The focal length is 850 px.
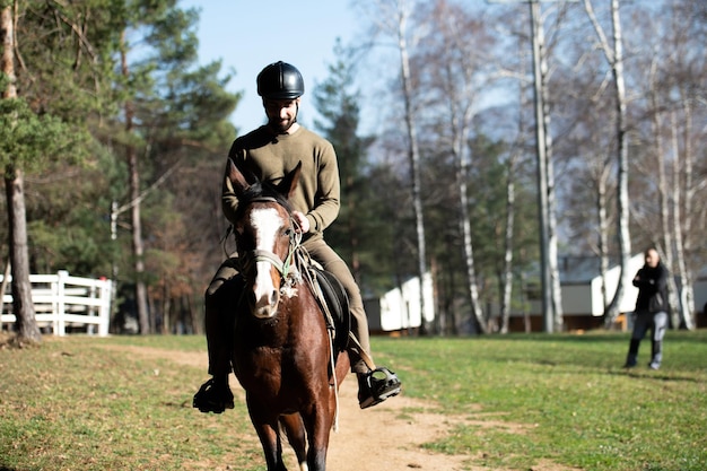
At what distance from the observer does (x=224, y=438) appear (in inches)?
420

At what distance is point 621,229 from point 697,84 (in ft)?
20.0

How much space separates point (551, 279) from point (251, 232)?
1238 inches

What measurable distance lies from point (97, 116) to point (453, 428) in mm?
20387

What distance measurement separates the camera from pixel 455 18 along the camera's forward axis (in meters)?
40.1

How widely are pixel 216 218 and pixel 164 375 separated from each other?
39742mm

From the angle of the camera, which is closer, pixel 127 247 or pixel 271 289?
pixel 271 289

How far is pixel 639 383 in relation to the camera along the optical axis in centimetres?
1608

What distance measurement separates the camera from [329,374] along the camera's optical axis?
6570 mm

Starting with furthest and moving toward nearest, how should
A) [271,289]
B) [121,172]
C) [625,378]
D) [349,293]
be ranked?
[121,172] > [625,378] > [349,293] > [271,289]

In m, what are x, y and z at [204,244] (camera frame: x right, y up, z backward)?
(-9.15, -0.56, -52.41)

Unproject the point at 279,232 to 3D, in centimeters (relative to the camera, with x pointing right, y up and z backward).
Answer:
(-50, 2, -577)

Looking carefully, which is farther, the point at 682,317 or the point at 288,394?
the point at 682,317

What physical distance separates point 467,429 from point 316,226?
19.8ft

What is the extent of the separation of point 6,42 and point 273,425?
12259mm

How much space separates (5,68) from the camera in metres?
16.0

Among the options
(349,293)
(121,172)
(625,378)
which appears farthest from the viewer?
(121,172)

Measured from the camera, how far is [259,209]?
227 inches

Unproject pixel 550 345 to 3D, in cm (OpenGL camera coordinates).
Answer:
(607, -338, -2622)

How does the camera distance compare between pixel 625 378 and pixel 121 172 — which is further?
pixel 121 172

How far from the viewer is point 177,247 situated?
1917 inches

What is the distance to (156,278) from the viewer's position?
36.3 metres

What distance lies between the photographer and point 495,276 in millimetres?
62969
